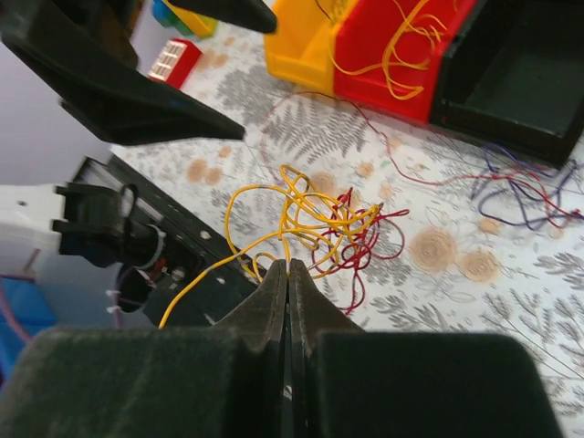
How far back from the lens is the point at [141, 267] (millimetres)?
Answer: Roughly 500 mm from the viewpoint.
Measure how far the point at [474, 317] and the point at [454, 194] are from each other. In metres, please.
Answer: The distance is about 0.114 m.
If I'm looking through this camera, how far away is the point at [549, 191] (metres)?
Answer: Somewhere near 0.303 m.
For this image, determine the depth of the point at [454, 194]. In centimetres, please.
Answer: Looks like 34.2 cm.
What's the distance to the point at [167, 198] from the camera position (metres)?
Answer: Depth: 0.556 m.
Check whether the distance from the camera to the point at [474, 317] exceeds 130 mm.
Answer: yes
